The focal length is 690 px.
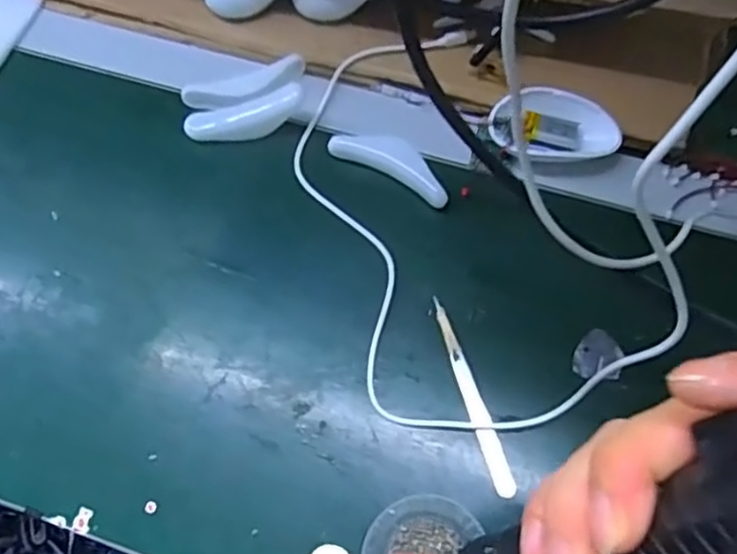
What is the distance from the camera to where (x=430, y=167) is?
0.456 m

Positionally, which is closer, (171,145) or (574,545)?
(574,545)

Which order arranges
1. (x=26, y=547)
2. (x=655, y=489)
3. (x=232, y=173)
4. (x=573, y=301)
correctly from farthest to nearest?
(x=26, y=547) > (x=232, y=173) > (x=573, y=301) > (x=655, y=489)

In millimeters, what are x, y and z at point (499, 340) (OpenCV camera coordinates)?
(81, 40, 430)

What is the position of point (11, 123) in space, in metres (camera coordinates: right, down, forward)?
(-0.261, -0.113, 0.506)

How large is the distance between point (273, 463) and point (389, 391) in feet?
0.267

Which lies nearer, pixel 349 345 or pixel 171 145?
pixel 349 345

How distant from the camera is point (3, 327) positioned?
456 mm

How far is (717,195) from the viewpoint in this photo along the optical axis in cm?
45.6

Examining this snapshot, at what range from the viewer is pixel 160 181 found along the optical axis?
18.77 inches

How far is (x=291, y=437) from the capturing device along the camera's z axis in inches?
16.49

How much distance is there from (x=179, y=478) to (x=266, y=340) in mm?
98

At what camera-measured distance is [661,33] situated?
1.665 feet

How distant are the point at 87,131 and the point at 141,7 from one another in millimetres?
120

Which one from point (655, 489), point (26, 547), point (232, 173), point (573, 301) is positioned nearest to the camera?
point (655, 489)

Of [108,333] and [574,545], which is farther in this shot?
[108,333]

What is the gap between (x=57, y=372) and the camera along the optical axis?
442 millimetres

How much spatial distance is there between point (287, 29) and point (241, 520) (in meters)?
0.351

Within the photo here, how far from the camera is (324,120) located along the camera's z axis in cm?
49.3

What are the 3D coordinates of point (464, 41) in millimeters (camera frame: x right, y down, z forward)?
(69, -170, 498)

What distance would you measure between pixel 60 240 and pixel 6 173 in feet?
0.230

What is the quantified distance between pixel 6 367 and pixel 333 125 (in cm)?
27.1

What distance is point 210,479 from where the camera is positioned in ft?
1.357
